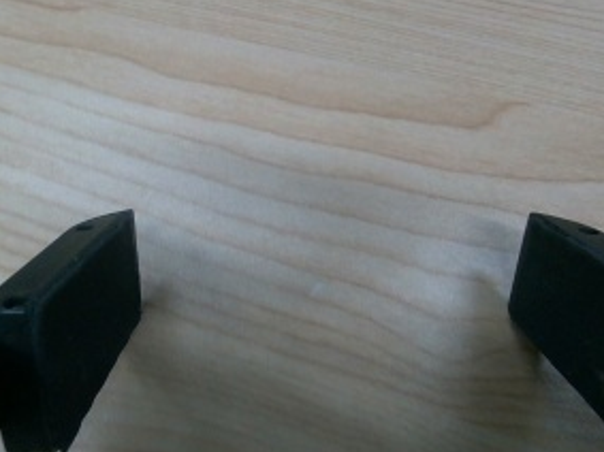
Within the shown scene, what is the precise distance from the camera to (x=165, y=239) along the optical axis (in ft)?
0.352

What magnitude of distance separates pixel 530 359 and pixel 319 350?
1.72 inches

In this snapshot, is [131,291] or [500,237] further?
[500,237]

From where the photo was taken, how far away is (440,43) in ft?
0.455

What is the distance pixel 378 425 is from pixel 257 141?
73 mm

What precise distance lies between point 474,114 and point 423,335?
6.4cm

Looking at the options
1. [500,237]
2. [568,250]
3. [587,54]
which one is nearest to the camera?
[568,250]

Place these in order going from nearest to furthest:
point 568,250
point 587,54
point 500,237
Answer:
point 568,250, point 500,237, point 587,54

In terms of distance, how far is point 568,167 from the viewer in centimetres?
12.0

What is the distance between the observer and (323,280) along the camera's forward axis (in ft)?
0.342

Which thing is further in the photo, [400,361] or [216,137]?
[216,137]

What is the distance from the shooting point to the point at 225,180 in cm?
11.5

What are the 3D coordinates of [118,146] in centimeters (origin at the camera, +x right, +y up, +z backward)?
(-4.8, 2.1, -11.9)

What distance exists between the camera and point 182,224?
0.109 metres

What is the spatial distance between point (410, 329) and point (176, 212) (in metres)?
0.060

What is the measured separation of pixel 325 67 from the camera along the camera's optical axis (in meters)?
0.133

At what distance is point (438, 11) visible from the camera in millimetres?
145

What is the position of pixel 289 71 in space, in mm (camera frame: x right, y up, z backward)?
(-4, 44, -132)

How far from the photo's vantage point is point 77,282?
0.217 ft

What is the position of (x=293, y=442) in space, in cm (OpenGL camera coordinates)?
(-0.2, -4.2, -8.9)

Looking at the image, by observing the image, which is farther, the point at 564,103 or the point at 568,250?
the point at 564,103

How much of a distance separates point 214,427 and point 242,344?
1.7 centimetres
